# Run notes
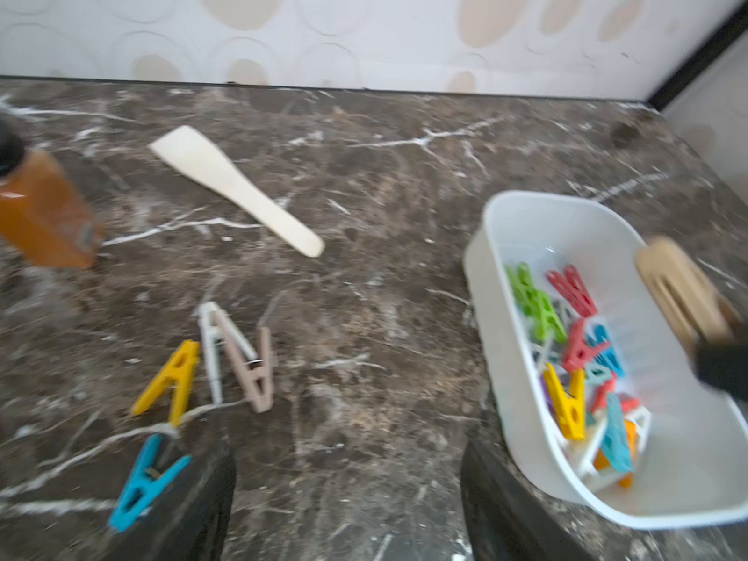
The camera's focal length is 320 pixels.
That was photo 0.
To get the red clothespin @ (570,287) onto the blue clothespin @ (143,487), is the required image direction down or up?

Down.

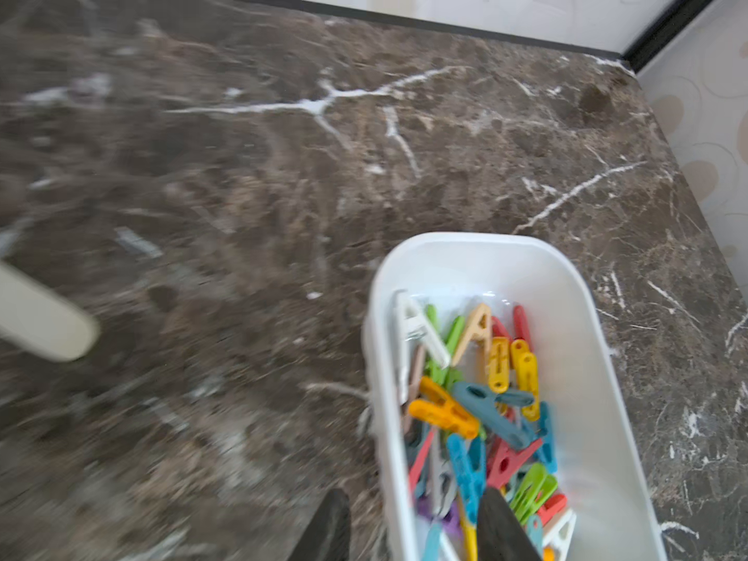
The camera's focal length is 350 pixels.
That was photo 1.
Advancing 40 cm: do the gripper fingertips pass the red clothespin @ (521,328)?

Yes.

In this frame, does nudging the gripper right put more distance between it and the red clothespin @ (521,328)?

No.

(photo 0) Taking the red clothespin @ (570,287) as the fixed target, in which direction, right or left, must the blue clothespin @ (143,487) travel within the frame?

Right.

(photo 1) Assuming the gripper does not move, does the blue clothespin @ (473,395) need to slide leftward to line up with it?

Yes.

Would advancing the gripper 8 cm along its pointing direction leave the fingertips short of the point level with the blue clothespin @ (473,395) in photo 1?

Yes.

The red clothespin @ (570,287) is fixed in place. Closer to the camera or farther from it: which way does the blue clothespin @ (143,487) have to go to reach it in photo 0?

Farther.

